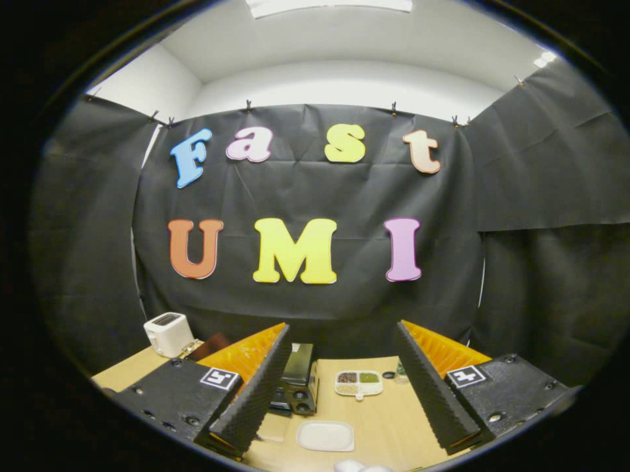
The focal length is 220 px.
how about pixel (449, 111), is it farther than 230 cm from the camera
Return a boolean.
false
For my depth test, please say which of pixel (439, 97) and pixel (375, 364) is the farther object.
pixel (439, 97)
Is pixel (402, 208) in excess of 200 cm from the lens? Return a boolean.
false
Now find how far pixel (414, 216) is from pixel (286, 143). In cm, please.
71.0
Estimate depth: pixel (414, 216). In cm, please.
84.7
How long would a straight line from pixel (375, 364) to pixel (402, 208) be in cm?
77.1
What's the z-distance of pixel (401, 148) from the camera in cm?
90.8
